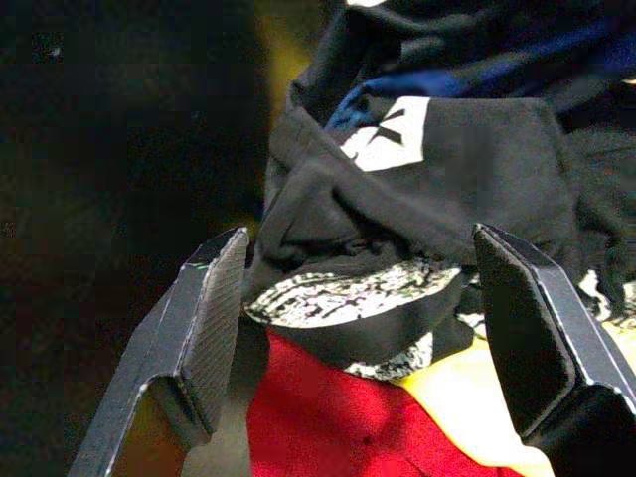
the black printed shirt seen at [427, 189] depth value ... 170 mm
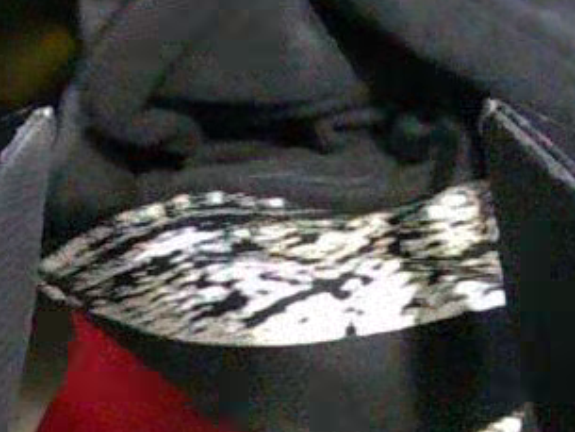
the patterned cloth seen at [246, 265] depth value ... 132 mm
